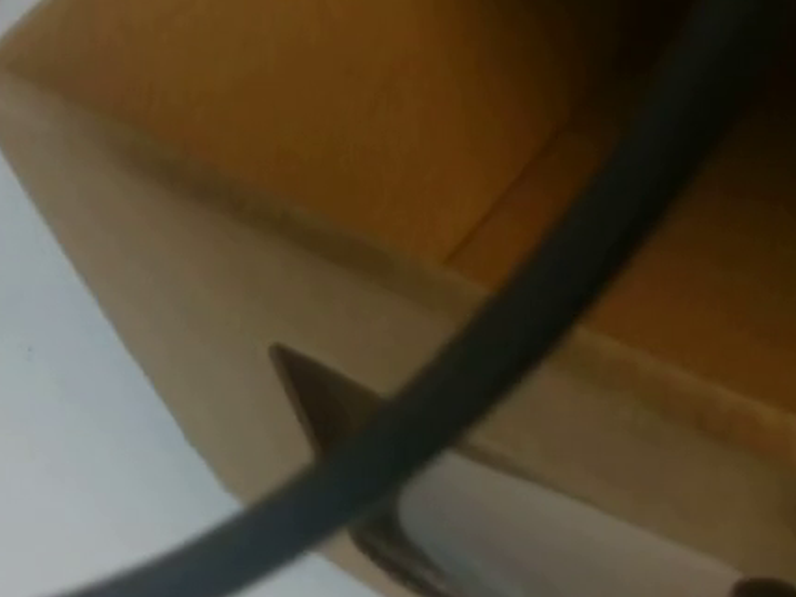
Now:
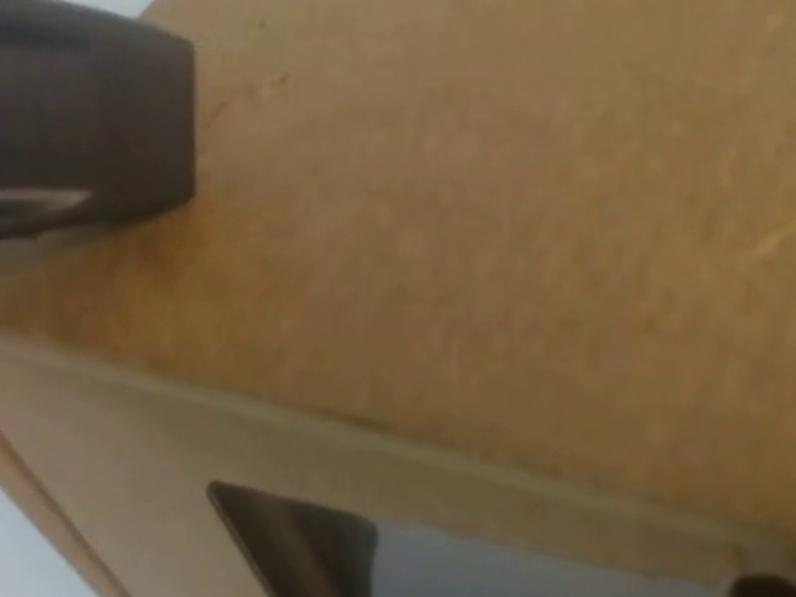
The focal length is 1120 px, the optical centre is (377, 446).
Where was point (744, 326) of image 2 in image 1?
out of view
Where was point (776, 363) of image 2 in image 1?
out of view
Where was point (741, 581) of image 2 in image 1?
on the gripper
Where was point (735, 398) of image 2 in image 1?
out of view
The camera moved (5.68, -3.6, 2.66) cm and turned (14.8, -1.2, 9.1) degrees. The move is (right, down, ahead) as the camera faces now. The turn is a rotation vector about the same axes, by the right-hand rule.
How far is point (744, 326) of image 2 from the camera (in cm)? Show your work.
Match in image 1: out of view, so can't triangulate
Depth ≈ 12.4 cm
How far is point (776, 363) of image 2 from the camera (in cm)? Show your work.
Match in image 1: out of view, so can't triangulate
Depth ≈ 12.0 cm
